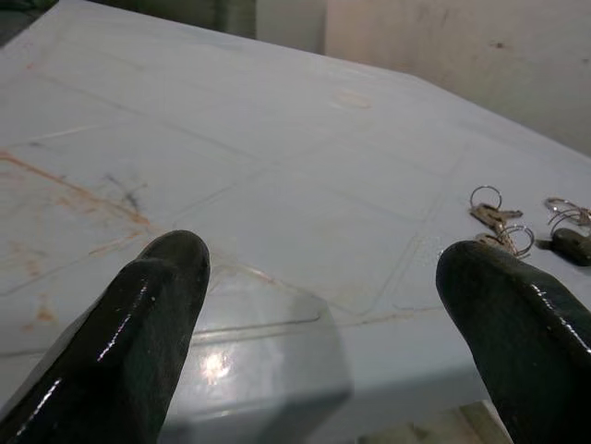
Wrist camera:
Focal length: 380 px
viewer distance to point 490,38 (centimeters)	92.3
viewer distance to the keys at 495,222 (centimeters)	27.0
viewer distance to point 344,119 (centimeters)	42.7
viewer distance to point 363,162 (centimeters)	32.3
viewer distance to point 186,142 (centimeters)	26.5
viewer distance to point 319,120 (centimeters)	39.9
